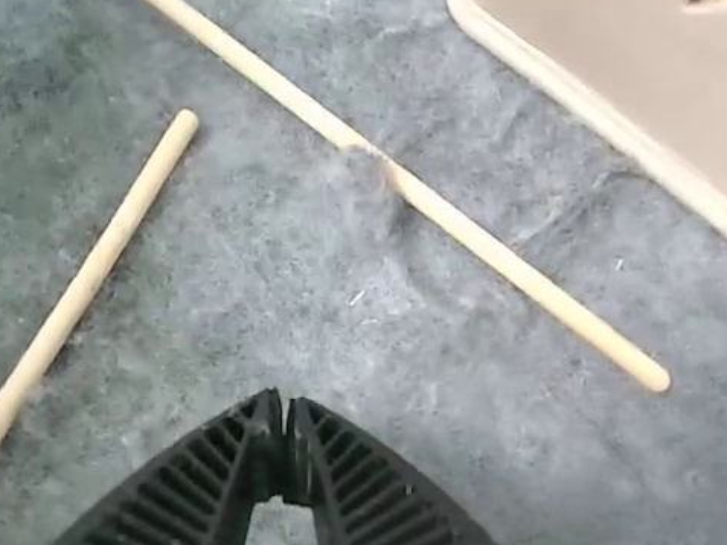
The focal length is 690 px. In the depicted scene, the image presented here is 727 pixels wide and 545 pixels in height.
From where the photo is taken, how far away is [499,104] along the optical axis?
0.180 meters

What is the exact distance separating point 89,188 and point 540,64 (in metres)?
0.116

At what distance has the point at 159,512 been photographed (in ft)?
0.302

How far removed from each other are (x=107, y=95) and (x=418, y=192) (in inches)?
3.26

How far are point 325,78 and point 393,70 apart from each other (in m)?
0.018

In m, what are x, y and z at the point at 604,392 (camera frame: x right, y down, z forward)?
(0.055, 0.027, 0.159)

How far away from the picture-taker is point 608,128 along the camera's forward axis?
6.89 inches

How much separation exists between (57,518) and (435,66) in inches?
5.55

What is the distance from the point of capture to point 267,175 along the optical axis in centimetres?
17.0

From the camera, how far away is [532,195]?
172 mm

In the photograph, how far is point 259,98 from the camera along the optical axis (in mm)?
177

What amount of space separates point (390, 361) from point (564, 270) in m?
0.048

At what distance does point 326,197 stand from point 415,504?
0.292ft

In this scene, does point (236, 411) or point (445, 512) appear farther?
point (236, 411)

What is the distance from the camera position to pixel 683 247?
0.171m

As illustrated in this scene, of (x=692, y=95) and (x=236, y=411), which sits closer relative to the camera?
(x=236, y=411)

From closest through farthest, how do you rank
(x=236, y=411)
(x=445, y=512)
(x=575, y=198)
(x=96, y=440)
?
(x=445, y=512) < (x=236, y=411) < (x=96, y=440) < (x=575, y=198)

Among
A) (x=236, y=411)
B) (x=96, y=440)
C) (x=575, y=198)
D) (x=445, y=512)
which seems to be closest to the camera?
(x=445, y=512)

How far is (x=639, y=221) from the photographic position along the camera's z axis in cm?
17.2

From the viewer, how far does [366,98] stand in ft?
0.586

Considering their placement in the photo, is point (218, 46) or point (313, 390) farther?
point (218, 46)

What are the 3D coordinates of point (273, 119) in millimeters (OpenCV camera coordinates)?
(-23, -39, 175)

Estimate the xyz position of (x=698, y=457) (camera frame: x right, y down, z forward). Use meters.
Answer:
(0.075, 0.041, 0.156)
